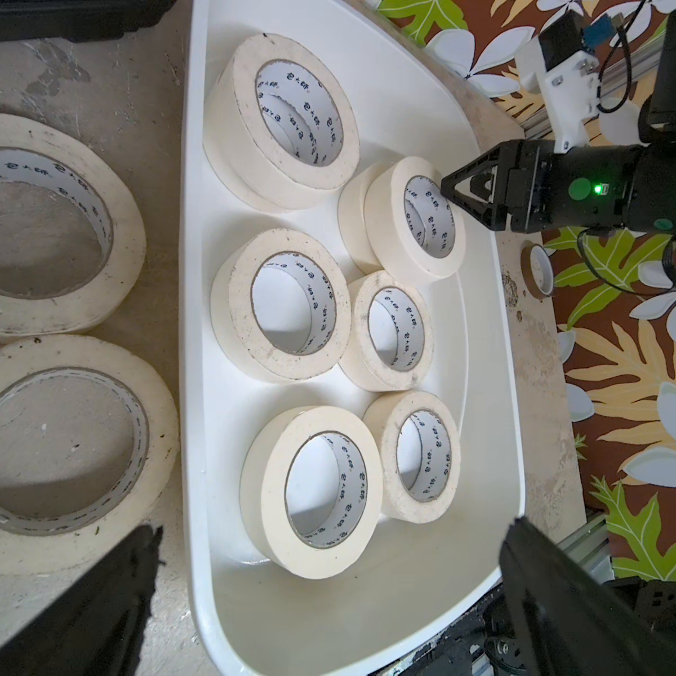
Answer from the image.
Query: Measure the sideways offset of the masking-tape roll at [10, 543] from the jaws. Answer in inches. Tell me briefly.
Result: From here, 6 inches left.
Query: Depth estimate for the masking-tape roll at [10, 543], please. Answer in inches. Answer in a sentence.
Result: It's 7 inches away.
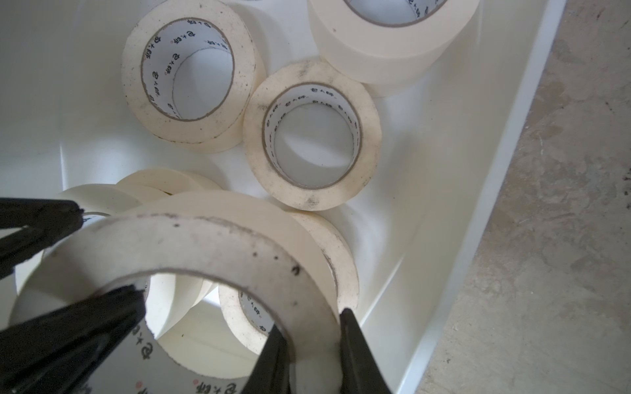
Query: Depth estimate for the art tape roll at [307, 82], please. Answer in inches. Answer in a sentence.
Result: It's 7 inches away.
